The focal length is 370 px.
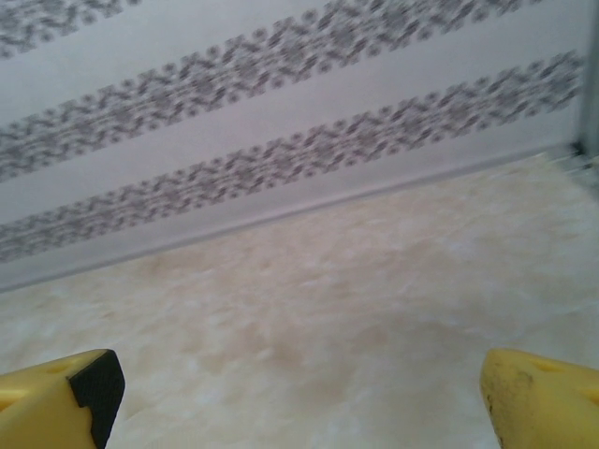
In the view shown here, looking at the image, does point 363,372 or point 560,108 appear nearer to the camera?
point 363,372

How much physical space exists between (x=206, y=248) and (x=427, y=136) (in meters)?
0.348

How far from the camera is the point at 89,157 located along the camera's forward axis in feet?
1.708

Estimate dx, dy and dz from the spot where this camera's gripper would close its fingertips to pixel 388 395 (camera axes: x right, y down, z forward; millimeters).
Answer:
(71, 99, 202)

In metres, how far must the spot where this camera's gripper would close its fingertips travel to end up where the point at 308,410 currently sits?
0.244

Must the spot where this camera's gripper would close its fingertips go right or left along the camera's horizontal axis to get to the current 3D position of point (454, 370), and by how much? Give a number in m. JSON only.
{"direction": "right", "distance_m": 0.124}

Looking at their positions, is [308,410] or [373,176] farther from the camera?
[373,176]

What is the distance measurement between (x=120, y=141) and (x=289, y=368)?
15.05 inches

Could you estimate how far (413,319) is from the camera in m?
0.342

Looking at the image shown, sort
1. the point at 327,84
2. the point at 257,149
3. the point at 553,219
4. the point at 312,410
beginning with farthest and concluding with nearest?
the point at 257,149 → the point at 327,84 → the point at 553,219 → the point at 312,410

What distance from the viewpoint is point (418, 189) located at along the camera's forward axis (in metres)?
0.487

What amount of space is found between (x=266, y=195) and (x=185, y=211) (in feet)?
0.430

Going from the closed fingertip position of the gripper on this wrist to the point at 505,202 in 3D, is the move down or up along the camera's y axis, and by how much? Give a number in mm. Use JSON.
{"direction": "up", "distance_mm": 65}

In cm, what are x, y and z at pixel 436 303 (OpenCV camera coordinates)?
(12.9, 7.1, 34.7)

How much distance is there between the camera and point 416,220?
44.4 cm

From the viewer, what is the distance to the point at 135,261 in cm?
57.8

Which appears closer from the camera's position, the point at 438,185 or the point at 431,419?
the point at 431,419

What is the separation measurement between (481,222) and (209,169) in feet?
1.187

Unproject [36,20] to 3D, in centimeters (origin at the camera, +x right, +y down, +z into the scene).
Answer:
(-30.2, -23.9, 41.8)

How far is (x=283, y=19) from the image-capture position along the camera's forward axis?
41.2 cm

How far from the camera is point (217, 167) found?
1.727ft

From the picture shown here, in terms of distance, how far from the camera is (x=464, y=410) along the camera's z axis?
270mm

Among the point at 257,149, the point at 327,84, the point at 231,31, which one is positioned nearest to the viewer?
the point at 231,31

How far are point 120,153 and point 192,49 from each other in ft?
0.608

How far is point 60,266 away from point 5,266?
104 millimetres

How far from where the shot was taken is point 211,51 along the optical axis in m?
0.435

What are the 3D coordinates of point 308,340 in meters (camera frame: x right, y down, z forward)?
(0.008, 0.110, 0.360)
